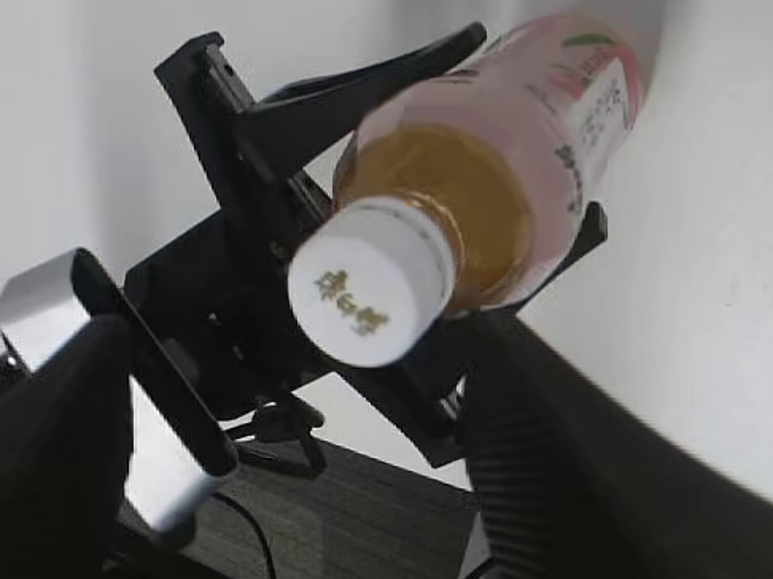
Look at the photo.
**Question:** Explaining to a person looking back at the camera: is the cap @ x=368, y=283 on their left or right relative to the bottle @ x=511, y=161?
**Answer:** Right.

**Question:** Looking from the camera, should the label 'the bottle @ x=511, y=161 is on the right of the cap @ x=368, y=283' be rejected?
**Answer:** No.

